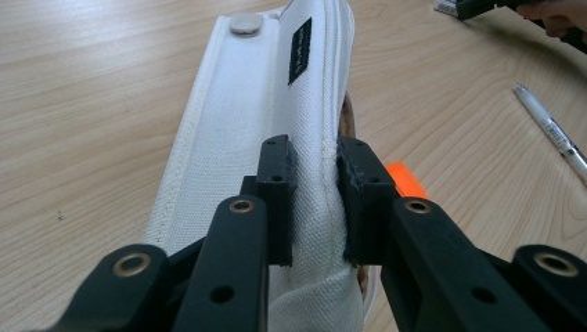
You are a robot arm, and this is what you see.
> Which one is more in the foreground, point [36, 46] or point [72, 152]? Reply in plain English.
When point [36, 46] and point [72, 152] are compared by distance to the camera, the closer is point [72, 152].
> Give a pixel on a white cloth, and its distance along the optical axis in cm. Don't guess: give 'None' if it isn't shown.
[263, 104], 21.3 cm
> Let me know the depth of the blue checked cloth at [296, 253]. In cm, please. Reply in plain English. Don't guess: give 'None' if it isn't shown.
None
> Need depth of point [536, 194] from the camera. In cm, please. Reply in plain English.
Measured from the camera, point [536, 194] is 24.2 cm away.
